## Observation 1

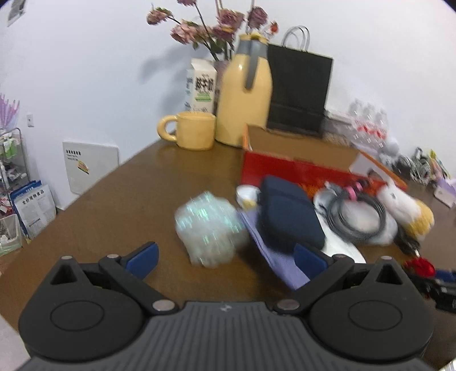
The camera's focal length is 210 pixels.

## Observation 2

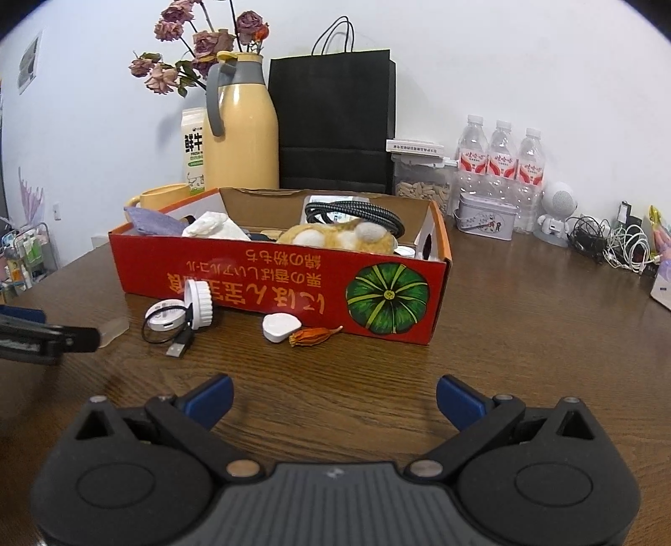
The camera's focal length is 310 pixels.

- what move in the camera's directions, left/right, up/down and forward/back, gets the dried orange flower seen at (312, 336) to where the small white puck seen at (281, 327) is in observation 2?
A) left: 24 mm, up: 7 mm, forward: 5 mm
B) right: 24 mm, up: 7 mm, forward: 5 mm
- A
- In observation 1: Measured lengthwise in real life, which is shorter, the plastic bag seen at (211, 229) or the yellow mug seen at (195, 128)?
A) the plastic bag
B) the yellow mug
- A
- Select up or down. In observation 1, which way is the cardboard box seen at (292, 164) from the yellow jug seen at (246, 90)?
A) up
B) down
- B
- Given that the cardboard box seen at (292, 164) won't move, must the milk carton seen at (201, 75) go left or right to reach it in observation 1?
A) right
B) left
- A
